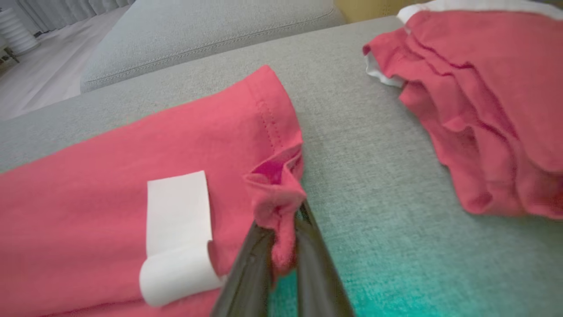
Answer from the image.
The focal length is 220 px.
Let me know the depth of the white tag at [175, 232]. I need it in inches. 3.7
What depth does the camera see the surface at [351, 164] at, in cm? 11.2
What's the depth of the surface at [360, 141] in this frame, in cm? 12.1
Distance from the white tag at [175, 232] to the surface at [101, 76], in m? 0.453
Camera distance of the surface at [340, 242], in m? 0.090
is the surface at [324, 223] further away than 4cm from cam yes
